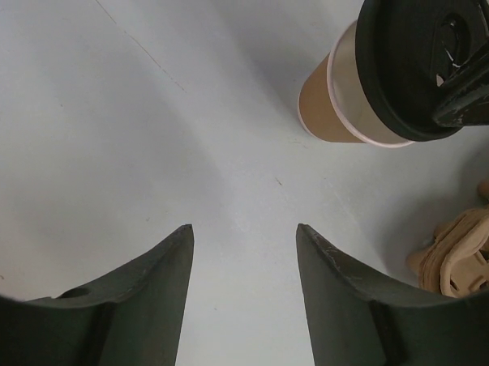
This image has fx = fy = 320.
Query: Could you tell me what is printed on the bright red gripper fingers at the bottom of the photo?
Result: The gripper fingers are actually dark grey or black rather than bright red, and no printing is visible on them.
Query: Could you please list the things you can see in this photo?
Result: A cup-like container with a dark top, a tan object at the right edge, a pale surface and two dark gripper fingers.
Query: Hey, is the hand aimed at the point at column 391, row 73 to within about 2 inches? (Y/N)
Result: N
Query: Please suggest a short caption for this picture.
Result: Gripper above a pale, scuffed surface
